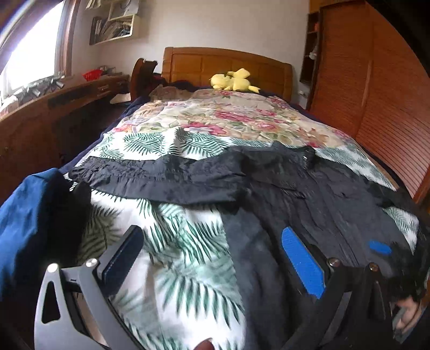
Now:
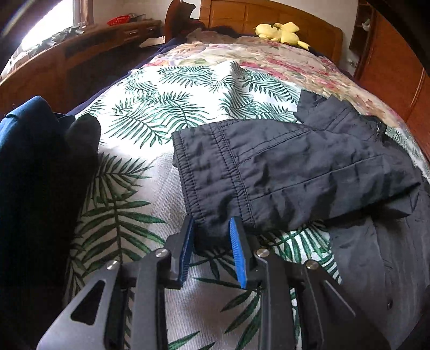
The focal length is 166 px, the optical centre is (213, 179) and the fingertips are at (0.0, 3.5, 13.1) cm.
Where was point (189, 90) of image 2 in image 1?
[144, 158]
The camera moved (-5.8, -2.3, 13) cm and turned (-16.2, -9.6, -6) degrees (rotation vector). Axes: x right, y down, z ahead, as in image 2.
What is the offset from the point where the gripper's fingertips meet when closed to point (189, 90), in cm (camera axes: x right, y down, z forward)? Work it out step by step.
In image 1: (144, 158)
Lens distortion: too large to triangulate
Depth ≈ 26.6 cm
Right of the camera ≈ -4.3 cm
Down from the camera ≈ -15.9 cm
Offset = (right, down, depth) - fingertips = (-4.3, -15.9, 26.6) - (0.0, 3.5, 13.1) = (-4.3, -19.4, 13.5) cm
Between the fingers? no
